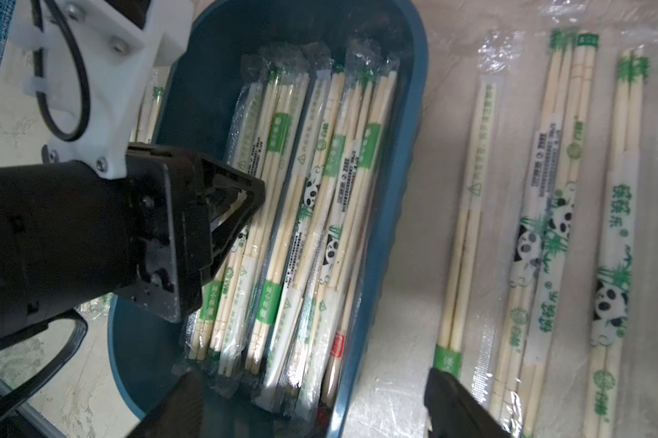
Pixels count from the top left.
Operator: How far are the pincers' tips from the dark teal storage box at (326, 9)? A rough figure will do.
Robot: Around 18 centimetres.
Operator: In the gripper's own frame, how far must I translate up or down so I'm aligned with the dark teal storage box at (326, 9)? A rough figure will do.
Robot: 10 centimetres up.
